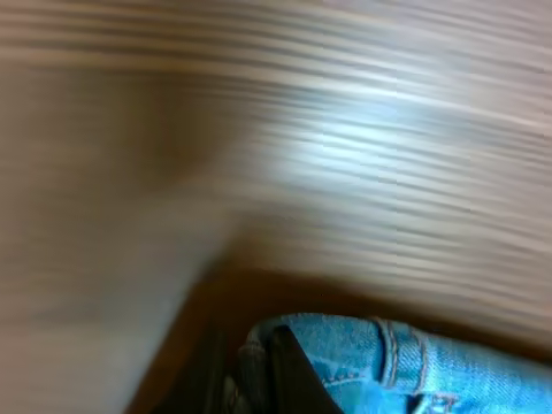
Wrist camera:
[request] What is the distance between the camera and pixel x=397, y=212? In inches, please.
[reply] about 5.1 inches
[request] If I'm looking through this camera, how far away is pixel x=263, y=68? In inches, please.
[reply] about 4.6 inches
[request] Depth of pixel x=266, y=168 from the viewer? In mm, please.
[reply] about 124 millimeters
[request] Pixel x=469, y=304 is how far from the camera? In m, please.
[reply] about 0.139 meters
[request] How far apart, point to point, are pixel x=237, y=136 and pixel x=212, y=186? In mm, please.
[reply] about 19 millimeters
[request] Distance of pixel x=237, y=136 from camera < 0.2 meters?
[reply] yes
